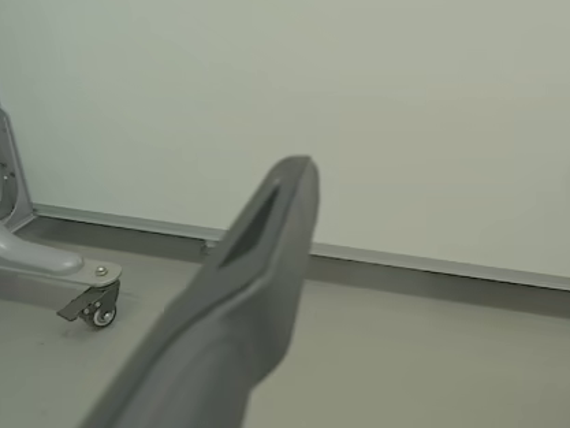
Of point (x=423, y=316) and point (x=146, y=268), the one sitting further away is point (x=146, y=268).
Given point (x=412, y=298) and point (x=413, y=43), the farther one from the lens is point (x=412, y=298).
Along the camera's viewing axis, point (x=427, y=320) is 907mm out.
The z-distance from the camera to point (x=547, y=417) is 744mm.
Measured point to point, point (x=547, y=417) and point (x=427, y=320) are 211mm apart.
